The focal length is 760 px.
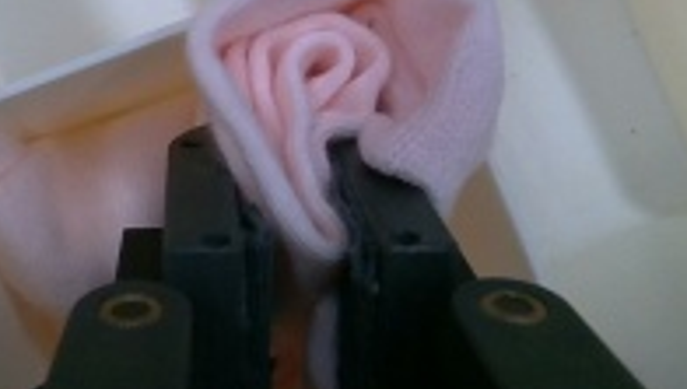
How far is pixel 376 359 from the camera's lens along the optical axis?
0.255 ft

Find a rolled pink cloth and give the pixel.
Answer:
[345,71]

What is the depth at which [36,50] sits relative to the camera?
0.13 metres

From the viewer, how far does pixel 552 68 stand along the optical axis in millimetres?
156

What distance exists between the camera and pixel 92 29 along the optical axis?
0.431ft

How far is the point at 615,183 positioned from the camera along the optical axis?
0.16m

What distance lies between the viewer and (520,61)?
154mm

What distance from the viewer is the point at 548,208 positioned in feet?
0.51

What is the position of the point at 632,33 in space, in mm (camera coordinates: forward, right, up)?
(160, 56, 32)

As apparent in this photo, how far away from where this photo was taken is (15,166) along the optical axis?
92 millimetres

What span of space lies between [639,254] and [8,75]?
0.12 m

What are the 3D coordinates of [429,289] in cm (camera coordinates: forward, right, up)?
(7.6, 0.8, -0.9)
